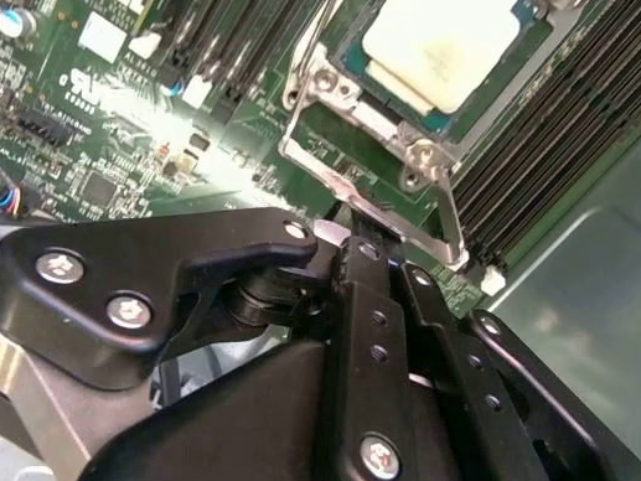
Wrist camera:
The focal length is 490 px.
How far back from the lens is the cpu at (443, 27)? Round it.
17 centimeters.

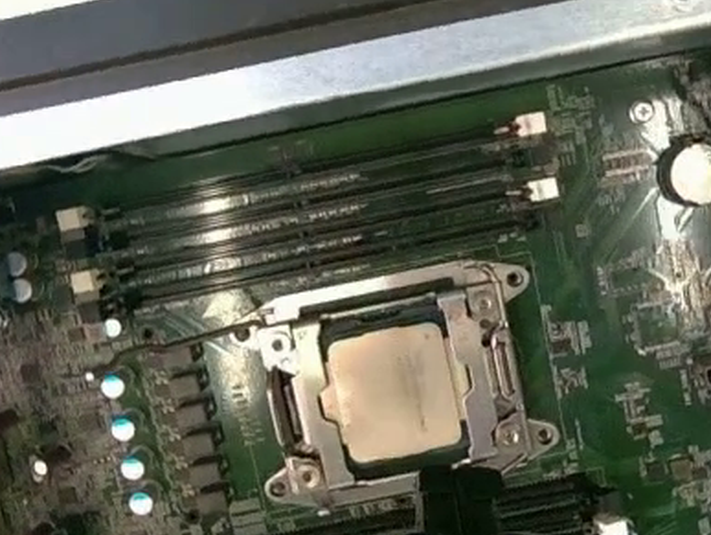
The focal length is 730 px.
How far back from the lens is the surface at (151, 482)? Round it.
27 centimeters.

